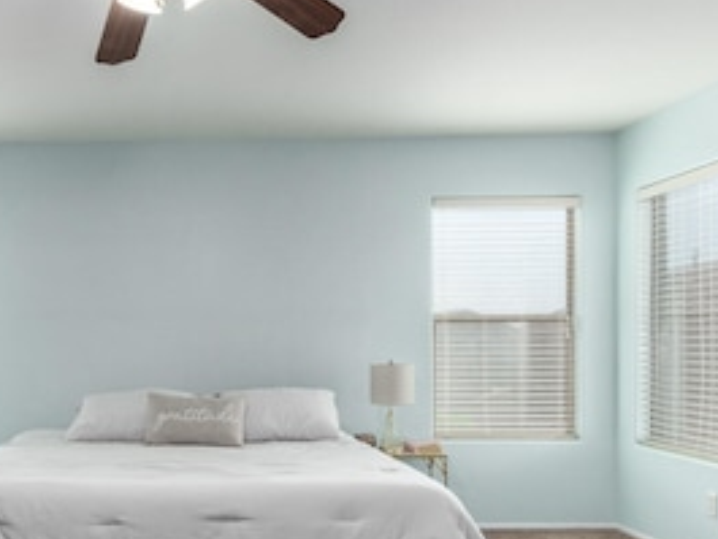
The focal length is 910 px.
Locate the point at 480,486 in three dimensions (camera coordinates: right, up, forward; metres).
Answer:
(0.72, -1.34, 5.75)

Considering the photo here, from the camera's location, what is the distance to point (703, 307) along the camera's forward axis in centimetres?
515

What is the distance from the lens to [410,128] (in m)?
5.67

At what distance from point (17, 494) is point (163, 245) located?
8.96 feet

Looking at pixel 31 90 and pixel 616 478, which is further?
pixel 616 478

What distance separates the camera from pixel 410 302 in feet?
19.1

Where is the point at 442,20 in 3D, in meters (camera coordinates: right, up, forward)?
(0.30, 0.98, 3.83)

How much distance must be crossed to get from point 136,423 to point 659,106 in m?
3.35

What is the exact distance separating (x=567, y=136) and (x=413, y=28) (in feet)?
7.88

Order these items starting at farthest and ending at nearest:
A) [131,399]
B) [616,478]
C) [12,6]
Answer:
1. [616,478]
2. [131,399]
3. [12,6]

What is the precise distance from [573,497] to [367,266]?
1889 mm

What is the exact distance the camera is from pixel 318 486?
330 centimetres

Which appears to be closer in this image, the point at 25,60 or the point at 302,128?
the point at 25,60

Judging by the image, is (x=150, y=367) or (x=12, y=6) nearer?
(x=12, y=6)

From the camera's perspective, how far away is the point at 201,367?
5594mm

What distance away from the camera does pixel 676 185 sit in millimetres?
5409

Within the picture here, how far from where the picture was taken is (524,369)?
19.5 ft

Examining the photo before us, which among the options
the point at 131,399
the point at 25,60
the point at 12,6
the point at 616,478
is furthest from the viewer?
the point at 616,478

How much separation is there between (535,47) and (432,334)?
2.12 metres

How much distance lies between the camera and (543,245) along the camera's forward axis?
604 centimetres

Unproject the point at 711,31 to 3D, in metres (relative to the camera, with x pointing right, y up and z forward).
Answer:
(1.40, 0.96, 4.18)

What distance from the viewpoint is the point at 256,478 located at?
11.4ft

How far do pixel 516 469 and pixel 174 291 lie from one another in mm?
2368
